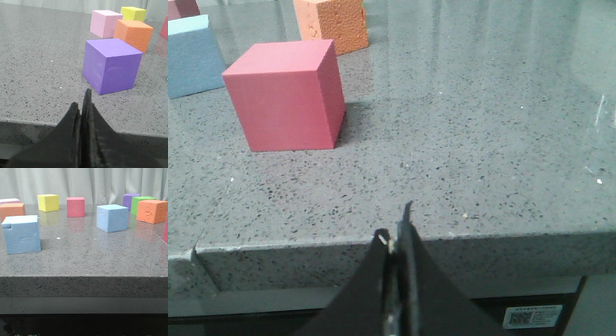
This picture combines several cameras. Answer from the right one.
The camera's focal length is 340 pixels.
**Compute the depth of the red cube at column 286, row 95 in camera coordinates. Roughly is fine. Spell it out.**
twenty-two centimetres

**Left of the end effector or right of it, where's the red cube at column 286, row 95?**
left

